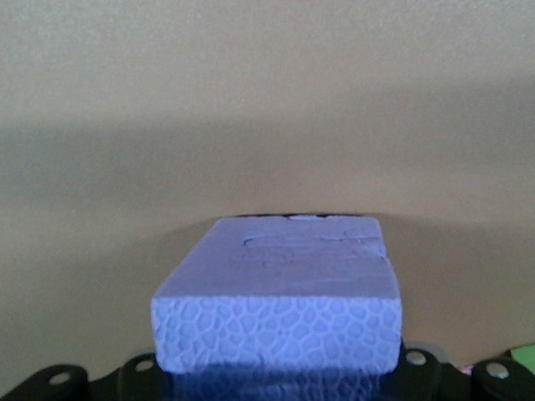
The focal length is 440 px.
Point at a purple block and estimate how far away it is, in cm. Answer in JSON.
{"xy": [273, 292], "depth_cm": 10.1}
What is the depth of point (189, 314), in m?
0.100
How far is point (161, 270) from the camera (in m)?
0.170
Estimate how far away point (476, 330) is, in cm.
17.8
